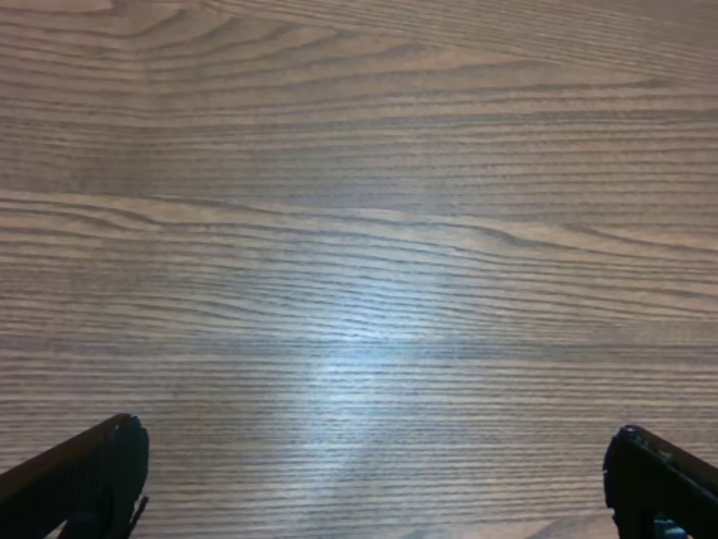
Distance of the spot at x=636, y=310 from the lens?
28.4 cm
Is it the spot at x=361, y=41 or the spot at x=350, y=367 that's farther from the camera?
The spot at x=361, y=41
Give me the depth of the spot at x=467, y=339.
26.0 cm
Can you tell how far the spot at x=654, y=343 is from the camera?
28.0 cm
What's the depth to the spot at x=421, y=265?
26.7 cm
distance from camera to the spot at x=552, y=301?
27.6 cm
